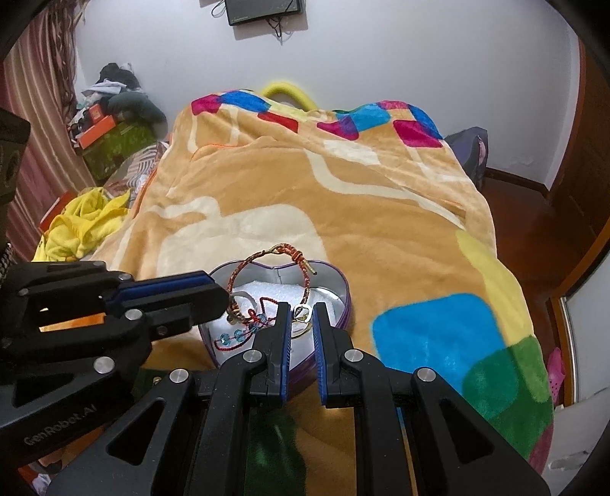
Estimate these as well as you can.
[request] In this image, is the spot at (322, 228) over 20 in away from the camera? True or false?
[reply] false
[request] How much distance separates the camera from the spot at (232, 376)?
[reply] 3 in
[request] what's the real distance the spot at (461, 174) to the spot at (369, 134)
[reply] 10 in
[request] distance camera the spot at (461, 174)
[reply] 16 in
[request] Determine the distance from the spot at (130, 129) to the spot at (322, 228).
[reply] 68 in
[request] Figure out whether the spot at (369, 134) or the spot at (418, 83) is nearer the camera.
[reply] the spot at (369, 134)
